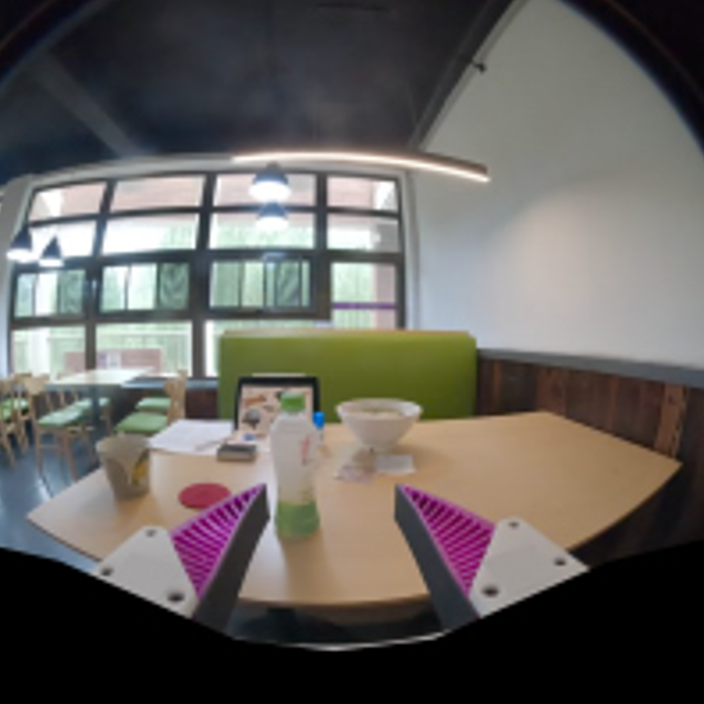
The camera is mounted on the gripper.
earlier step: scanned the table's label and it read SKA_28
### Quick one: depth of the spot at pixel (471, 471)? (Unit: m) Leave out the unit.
0.55

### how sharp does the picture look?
a bit soft and blurry

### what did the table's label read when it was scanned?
the table's label read SKA_28.

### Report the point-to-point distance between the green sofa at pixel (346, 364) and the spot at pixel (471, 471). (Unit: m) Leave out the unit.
0.96

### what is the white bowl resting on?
the white bowl is on the wooden table.

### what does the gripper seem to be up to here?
it looks like it's moving in to grab the bottle on the table.

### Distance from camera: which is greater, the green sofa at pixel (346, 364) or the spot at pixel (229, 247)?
spot at pixel (229, 247)

